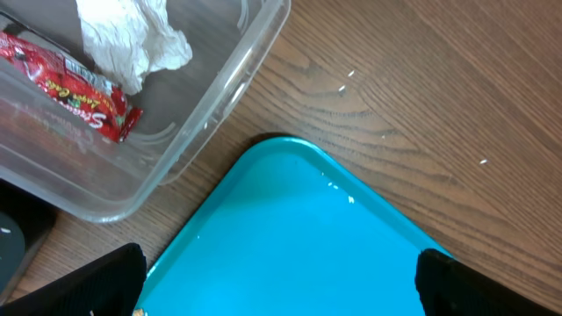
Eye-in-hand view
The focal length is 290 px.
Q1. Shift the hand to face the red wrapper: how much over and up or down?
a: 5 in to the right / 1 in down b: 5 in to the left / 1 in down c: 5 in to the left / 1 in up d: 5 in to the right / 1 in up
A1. c

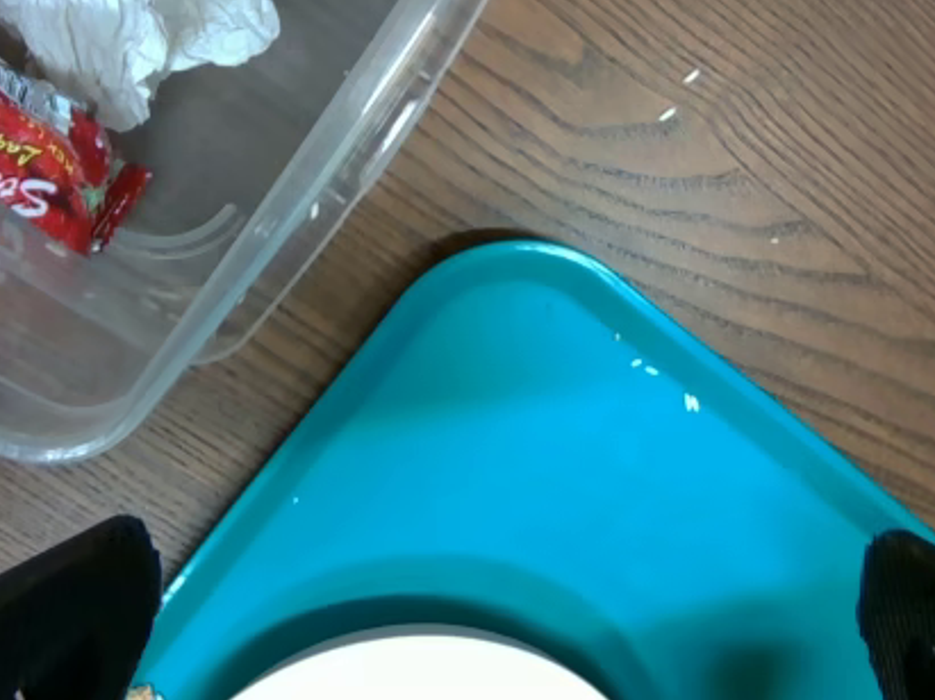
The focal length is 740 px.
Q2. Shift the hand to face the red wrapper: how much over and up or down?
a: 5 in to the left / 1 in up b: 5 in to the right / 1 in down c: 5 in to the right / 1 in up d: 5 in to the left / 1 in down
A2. a

